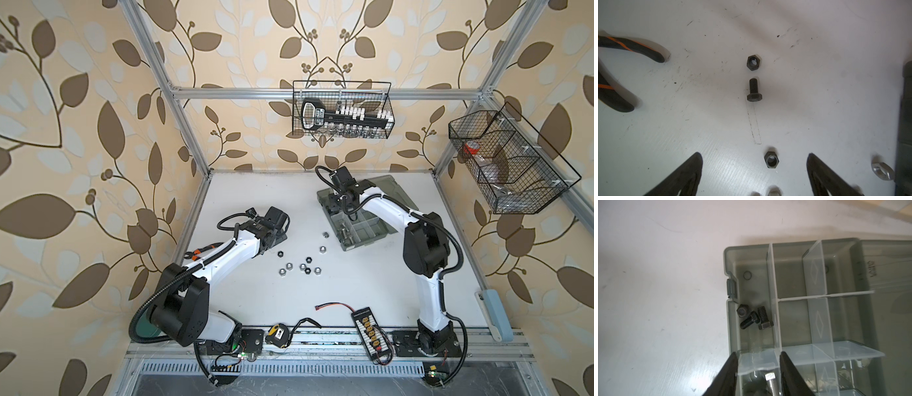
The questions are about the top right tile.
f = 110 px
**Question:** how far the silver nut at (x=882, y=171) from the black nut at (x=771, y=159)
(in millimeters) Digits only.
**Answer:** 190

**Question:** Depth of the black nut at (x=771, y=159) from the viewer in millimeters? Digits only.
**Answer:** 183

**Question:** Does the spot at (x=878, y=16) appear closer to the camera than the silver nut at (x=882, y=171) in this picture?
**Answer:** No

**Question:** What's the depth of the white table at (x=818, y=85) in this frame in millimeters? Digits only.
**Answer:** 201

**Question:** Need depth of the spot at (x=754, y=68) from the camera. (in millimeters) Digits only.
**Answer:** 181

**Question:** The spot at (x=798, y=181) from the white table at (x=818, y=85), distance in millimeters? Digits only.
**Answer:** 163

**Question:** Measured from the camera, is the spot at (x=638, y=146) farther than the spot at (x=847, y=155)?
**Answer:** No

**Question:** Range to the spot at (x=857, y=22) in millimeters? Digits only.
**Answer:** 217

